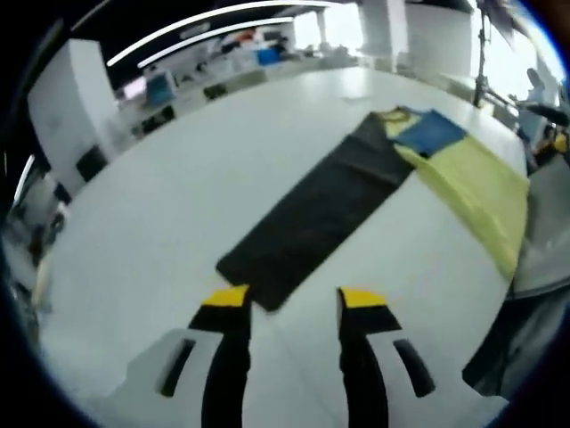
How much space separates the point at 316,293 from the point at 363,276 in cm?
5.0

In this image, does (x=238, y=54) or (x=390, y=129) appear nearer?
(x=390, y=129)

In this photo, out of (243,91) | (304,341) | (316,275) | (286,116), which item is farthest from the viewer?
(243,91)

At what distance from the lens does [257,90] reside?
748 mm

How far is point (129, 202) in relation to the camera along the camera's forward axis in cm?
32.8

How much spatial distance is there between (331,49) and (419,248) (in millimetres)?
2680

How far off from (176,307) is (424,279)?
0.276 metres

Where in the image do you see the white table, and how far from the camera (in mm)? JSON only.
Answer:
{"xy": [178, 205], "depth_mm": 286}

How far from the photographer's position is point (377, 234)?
20.0 centimetres

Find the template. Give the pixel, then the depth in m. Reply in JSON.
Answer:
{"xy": [316, 218], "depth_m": 0.226}

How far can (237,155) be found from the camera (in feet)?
1.172

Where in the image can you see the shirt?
(476, 192)

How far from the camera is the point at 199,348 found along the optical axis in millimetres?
49

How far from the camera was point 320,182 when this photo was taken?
267mm

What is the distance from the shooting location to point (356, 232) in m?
0.207

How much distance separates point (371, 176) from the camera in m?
0.262

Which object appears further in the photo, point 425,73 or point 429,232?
point 425,73

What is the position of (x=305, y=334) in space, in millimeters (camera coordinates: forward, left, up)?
(143, -11, -113)

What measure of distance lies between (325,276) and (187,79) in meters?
5.682

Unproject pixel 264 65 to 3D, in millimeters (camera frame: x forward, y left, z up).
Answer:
(1884, 363, 1806)
